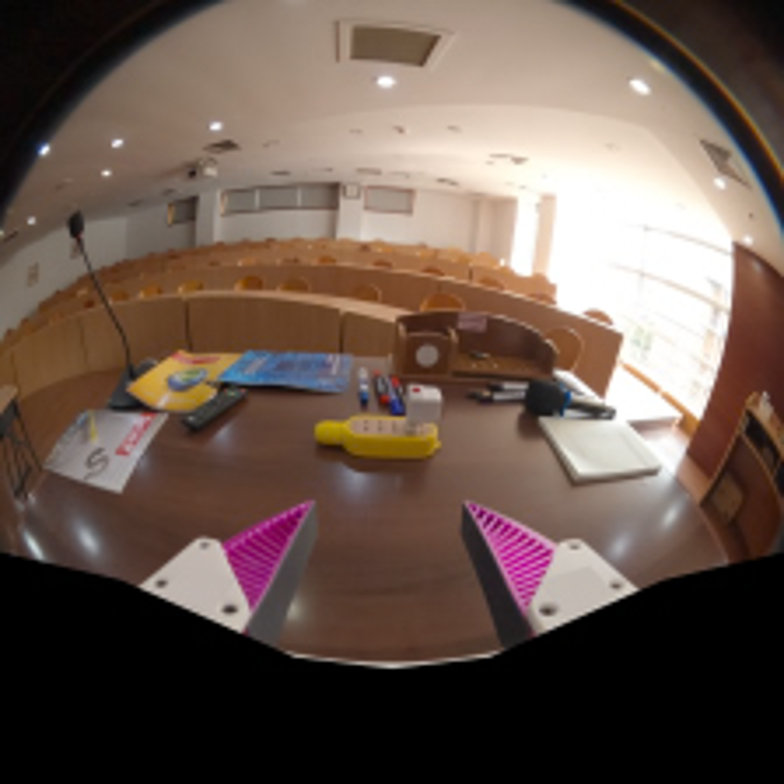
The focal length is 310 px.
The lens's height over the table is 28.8 centimeters.
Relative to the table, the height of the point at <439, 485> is 0.0 centimeters.
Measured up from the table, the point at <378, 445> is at 1.9 centimeters.
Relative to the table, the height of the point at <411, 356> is 5.2 centimeters.
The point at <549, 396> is 4.1 centimeters above the table.
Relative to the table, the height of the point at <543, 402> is 2.7 centimeters.
